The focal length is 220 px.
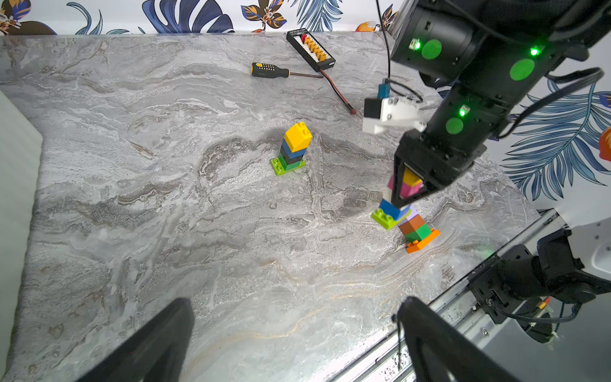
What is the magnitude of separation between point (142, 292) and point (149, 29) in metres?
0.555

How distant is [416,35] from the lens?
7.68 inches

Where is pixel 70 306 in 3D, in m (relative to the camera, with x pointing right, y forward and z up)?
(-0.290, 0.268, -0.133)

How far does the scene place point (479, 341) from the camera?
0.397 meters

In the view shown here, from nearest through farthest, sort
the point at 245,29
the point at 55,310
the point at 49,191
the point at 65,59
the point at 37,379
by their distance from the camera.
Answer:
1. the point at 37,379
2. the point at 55,310
3. the point at 49,191
4. the point at 65,59
5. the point at 245,29

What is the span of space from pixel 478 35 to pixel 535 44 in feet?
0.128

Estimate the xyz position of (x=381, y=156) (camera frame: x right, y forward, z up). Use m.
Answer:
(0.175, 0.523, 0.076)

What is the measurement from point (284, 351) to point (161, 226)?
24.6cm

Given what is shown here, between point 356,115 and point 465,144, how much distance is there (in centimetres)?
35.1

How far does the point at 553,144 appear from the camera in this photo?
0.587m

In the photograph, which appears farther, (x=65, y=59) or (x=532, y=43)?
(x=65, y=59)

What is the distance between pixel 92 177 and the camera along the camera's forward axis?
13.17 inches

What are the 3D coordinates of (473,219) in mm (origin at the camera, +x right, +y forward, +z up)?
(373, 515, -59)

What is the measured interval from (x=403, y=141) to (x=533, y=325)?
43.7 cm

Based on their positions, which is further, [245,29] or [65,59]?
[245,29]

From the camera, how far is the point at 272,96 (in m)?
0.512

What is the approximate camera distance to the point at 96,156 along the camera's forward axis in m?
0.349

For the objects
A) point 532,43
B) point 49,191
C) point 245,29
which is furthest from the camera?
point 245,29

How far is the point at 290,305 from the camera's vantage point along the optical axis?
338 millimetres

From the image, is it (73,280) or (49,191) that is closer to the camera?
(73,280)

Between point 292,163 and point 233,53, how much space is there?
0.335 meters

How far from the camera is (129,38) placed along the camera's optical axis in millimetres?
472

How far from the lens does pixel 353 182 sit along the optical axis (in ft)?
1.536
